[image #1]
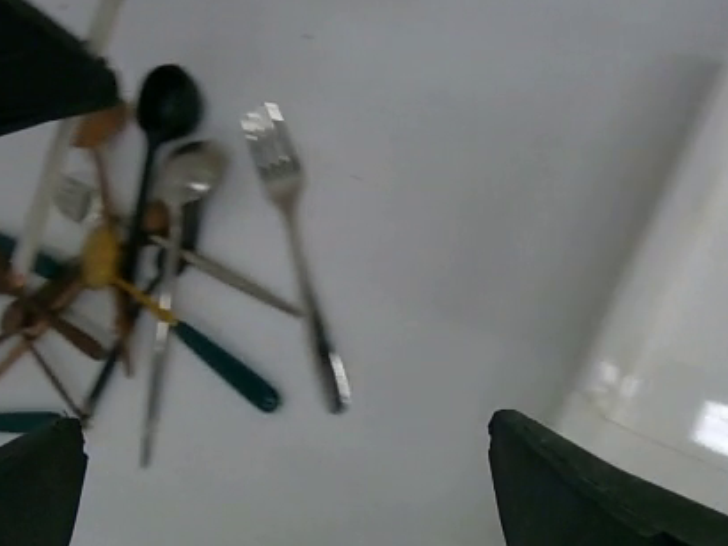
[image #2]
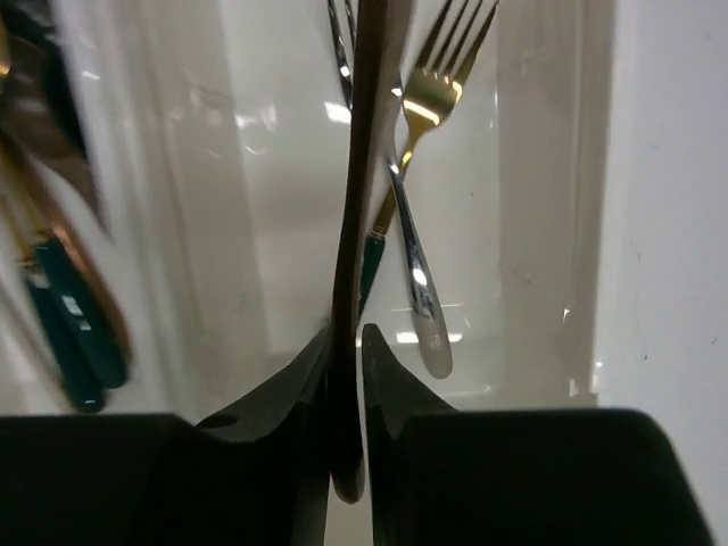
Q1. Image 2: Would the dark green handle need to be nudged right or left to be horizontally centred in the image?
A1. Right

